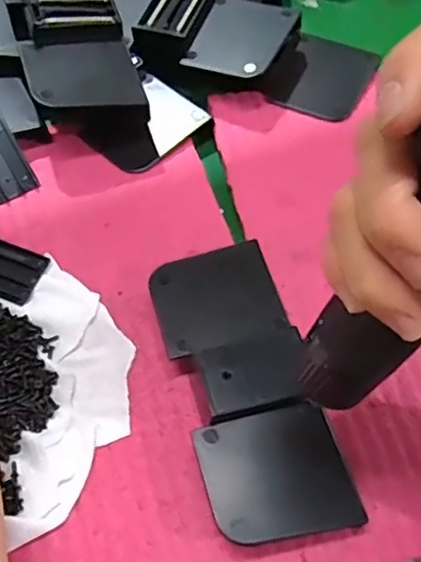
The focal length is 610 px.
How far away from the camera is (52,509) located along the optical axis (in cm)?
29.6

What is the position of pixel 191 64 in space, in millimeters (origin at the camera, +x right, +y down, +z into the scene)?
(-13, -148, 423)

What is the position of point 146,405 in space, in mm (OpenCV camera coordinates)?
(-35, 68, 329)

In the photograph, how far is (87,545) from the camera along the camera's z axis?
0.966 ft

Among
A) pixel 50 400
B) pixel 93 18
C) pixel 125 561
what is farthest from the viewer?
pixel 93 18

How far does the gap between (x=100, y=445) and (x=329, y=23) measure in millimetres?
382

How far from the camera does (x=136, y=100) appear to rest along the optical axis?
0.387m

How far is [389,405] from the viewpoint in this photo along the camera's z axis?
0.332m

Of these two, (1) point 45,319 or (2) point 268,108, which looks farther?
(2) point 268,108

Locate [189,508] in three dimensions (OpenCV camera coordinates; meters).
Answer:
(-0.011, 0.116, 0.304)

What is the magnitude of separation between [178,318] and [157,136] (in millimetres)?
153

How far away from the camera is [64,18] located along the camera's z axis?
403 mm

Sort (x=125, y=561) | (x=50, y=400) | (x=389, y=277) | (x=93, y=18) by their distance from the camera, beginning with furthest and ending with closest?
1. (x=93, y=18)
2. (x=50, y=400)
3. (x=125, y=561)
4. (x=389, y=277)

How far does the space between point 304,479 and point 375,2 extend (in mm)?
417

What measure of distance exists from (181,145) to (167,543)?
25.5 centimetres

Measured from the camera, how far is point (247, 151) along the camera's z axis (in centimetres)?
42.1

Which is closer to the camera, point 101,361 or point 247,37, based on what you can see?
point 101,361

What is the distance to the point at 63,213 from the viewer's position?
0.391 metres

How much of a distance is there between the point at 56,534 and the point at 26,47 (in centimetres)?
29.3

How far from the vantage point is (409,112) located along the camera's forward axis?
14.7 cm

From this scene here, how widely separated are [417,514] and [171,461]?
0.127 meters

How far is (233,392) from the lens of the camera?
30.6 cm
